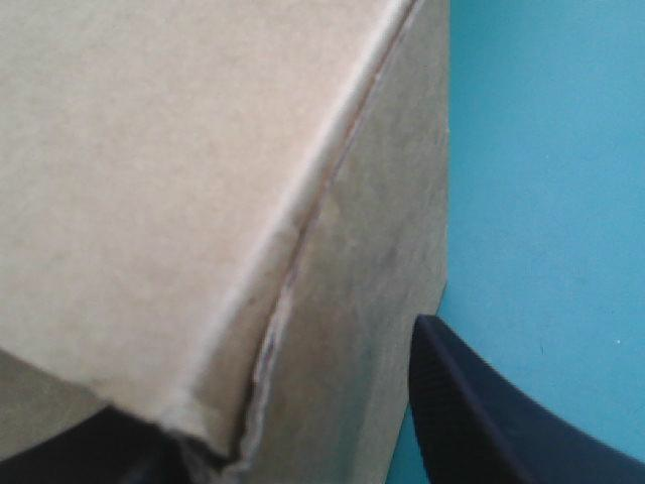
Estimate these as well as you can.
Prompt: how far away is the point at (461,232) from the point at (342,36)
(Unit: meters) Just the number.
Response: 0.199

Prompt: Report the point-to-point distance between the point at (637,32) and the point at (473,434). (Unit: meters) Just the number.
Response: 0.292

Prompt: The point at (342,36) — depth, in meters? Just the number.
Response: 0.077

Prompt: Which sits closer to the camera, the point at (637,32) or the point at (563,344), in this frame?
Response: point at (563,344)

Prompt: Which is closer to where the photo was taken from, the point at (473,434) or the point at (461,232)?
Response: point at (473,434)

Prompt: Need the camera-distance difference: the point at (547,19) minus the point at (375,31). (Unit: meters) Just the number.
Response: 0.224

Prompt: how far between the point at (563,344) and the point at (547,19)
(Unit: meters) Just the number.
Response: 0.193

